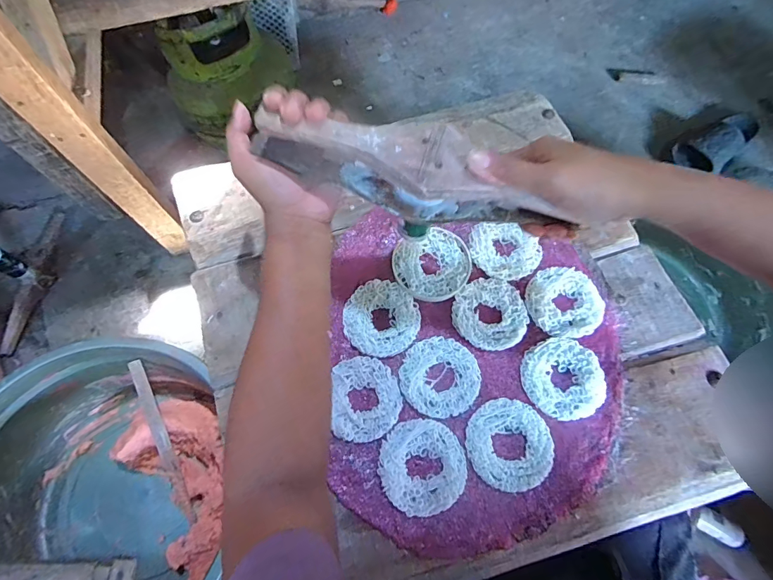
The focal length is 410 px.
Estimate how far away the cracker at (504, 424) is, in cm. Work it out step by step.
Edge pixels: (510, 399), (510, 493)
Actual span ≈ 8.9 cm
Span in the image = 493 − 399 = 94 px
Depth = focal length × actual span / span in the image = 410 × 8.9 / 94 = 38.8 cm
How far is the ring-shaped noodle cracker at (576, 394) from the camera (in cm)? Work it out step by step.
Edge pixels: (520, 380), (606, 380)
Actual span ≈ 8.6 cm
Span in the image = 606 − 520 = 86 px
Depth = focal length × actual span / span in the image = 410 × 8.6 / 86 = 41.0 cm
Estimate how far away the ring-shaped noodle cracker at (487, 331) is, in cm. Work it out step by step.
Edge pixels: (451, 314), (528, 314)
Actual span ≈ 8.3 cm
Span in the image = 528 − 451 = 77 px
Depth = focal length × actual span / span in the image = 410 × 8.3 / 77 = 44.2 cm
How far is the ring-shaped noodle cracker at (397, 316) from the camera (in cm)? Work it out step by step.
Edge pixels: (342, 318), (421, 318)
Actual span ≈ 8.4 cm
Span in the image = 421 − 342 = 79 px
Depth = focal length × actual span / span in the image = 410 × 8.4 / 79 = 43.6 cm
